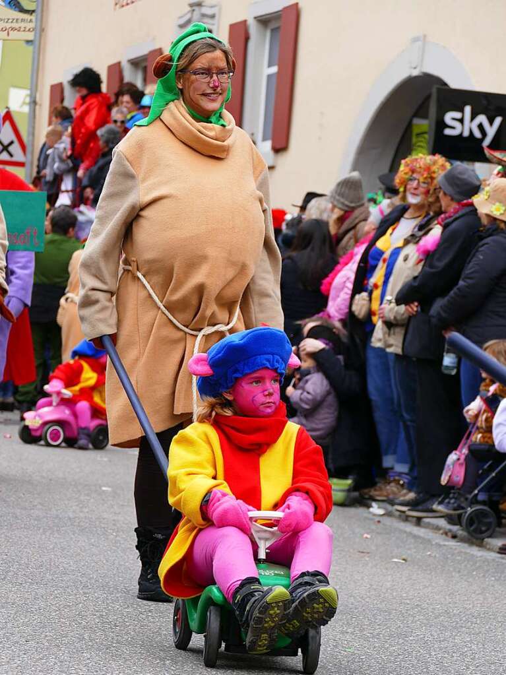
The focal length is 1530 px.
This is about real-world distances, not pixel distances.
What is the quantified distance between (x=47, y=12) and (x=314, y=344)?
62.8ft

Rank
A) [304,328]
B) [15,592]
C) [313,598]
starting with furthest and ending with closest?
[304,328]
[15,592]
[313,598]

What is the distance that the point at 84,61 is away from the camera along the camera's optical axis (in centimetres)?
2602

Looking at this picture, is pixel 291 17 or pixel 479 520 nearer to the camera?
pixel 479 520

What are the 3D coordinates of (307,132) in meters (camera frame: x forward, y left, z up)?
(17.83, -0.64, 2.39)

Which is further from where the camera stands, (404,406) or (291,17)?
(291,17)

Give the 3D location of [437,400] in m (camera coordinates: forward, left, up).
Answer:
(9.91, -1.20, -0.41)

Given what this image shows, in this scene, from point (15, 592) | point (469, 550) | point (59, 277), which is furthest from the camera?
point (59, 277)

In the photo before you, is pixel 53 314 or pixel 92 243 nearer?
pixel 92 243

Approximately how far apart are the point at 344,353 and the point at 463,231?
174 cm

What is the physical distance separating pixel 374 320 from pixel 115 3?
15.2 metres

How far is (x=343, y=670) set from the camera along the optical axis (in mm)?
5035

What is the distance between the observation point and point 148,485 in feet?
19.7

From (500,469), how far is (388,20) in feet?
26.4

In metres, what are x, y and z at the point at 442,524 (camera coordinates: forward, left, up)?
(9.46, -1.18, -1.16)

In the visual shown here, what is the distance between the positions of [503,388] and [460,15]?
636 cm

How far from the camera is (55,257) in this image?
51.7ft

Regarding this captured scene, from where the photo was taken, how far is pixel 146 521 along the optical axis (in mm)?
6020

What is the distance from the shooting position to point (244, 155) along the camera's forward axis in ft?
19.9

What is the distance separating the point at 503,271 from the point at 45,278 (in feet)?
24.7

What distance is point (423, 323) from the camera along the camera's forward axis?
32.3 feet

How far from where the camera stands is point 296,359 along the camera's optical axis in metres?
5.46

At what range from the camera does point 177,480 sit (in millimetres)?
5070
